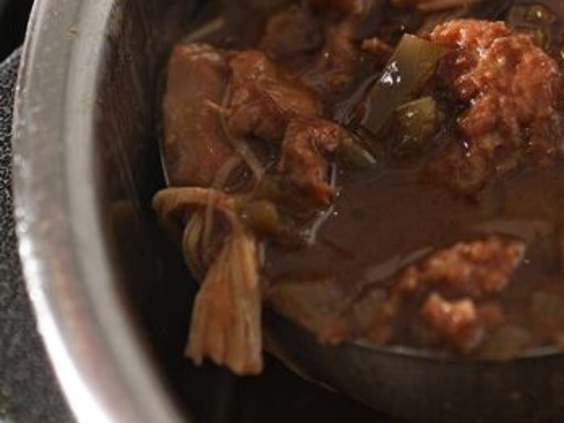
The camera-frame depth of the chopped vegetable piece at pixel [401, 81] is 37.1 centimetres.
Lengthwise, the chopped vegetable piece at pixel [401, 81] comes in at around 1.4 centimetres.
